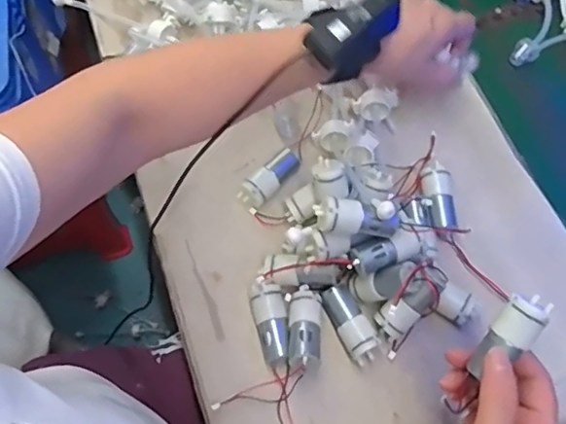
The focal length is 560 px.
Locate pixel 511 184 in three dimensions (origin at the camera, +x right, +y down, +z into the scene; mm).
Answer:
(208, -25, 513)

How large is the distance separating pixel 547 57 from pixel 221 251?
16.11 inches

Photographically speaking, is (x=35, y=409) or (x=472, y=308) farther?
(x=472, y=308)

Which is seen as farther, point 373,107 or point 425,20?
point 373,107

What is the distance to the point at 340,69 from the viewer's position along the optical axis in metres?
0.42

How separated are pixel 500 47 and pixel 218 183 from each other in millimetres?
351

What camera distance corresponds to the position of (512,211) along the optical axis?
50.8 cm

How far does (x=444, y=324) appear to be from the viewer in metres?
0.47

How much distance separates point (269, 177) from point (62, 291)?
835 mm

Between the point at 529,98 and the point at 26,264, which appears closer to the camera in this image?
the point at 529,98

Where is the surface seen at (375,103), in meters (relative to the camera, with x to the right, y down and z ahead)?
(0.086, -0.100, 0.518)

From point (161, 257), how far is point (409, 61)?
0.27 m

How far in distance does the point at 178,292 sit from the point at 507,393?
26.7cm

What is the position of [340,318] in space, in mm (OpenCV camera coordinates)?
(46, 86, 451)

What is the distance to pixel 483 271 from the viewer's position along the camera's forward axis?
49.9 centimetres

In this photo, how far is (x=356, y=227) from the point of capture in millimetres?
425

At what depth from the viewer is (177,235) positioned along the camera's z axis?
490 millimetres

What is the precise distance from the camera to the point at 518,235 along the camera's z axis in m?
0.50

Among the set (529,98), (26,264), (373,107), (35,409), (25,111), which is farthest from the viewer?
(26,264)

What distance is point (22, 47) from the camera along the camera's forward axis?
693 millimetres

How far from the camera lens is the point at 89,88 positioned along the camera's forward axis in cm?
34.4

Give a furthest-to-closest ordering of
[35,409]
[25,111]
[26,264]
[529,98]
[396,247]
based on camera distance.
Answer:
1. [26,264]
2. [529,98]
3. [396,247]
4. [25,111]
5. [35,409]

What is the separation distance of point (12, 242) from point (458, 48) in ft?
1.35
